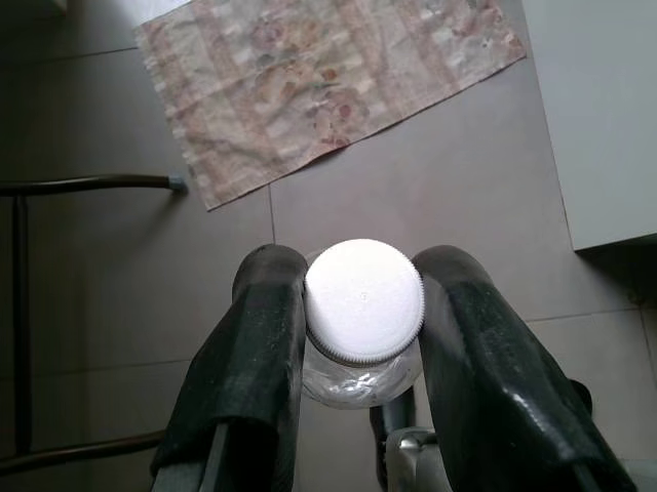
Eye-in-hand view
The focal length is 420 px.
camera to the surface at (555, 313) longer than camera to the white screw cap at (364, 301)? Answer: Yes.
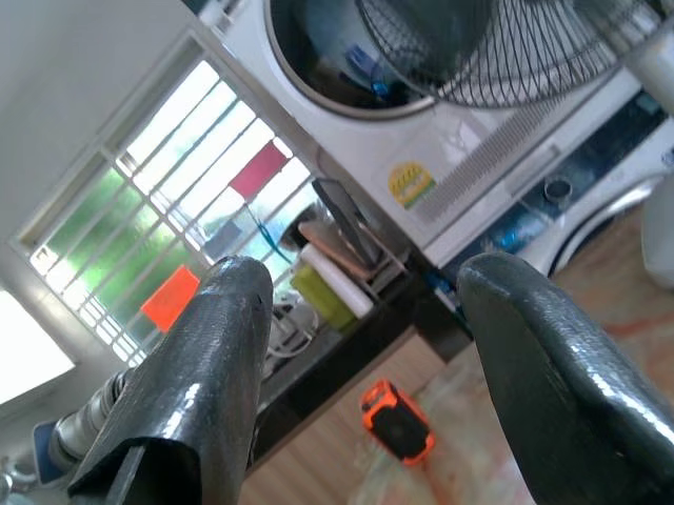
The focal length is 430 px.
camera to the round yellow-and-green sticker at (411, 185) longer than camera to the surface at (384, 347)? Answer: No.
